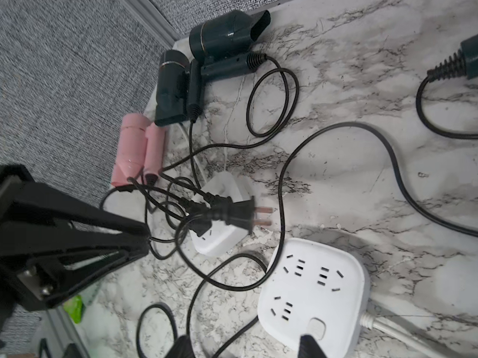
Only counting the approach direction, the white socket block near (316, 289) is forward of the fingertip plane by 12.3cm.
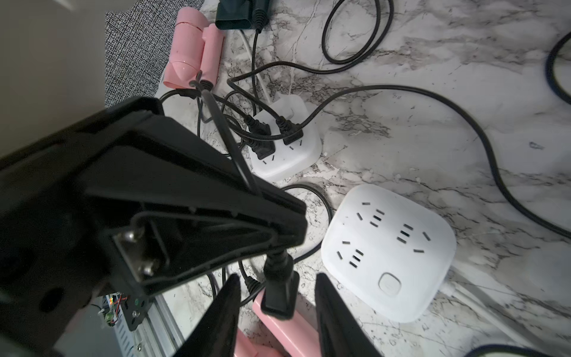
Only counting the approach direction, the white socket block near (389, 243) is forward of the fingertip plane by 7.8cm.
